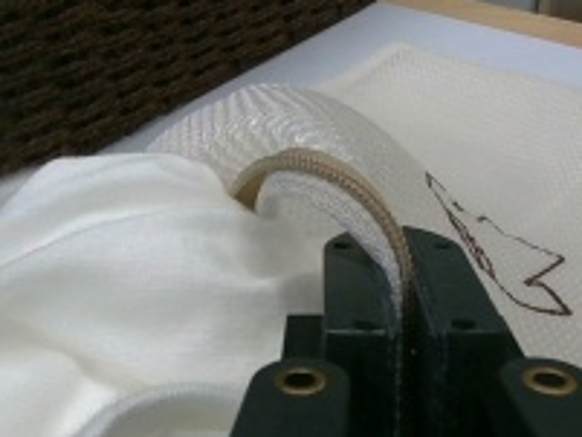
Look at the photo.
**How far into the scene is the point at 380,241, counting from the camera in centimeters? No need to be exact.**
about 10 cm

**Are the camera and the point at 44,435 separated by more than 14 cm?**
no

**does the point at 366,273 sit further than 17 cm away from the lens**
no

**Can you tell if the point at 485,21 is more than 90 cm away from the camera?**
no

